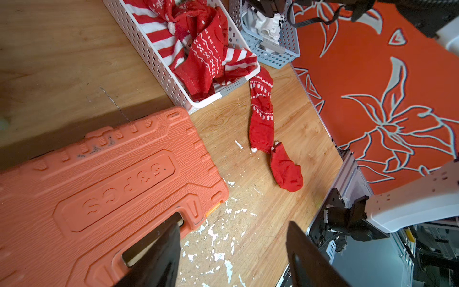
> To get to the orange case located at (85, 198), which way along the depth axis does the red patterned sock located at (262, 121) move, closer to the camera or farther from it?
Closer.
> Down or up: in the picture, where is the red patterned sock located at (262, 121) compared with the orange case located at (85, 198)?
Up.
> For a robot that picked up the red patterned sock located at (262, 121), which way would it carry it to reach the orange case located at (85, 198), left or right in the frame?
Left.
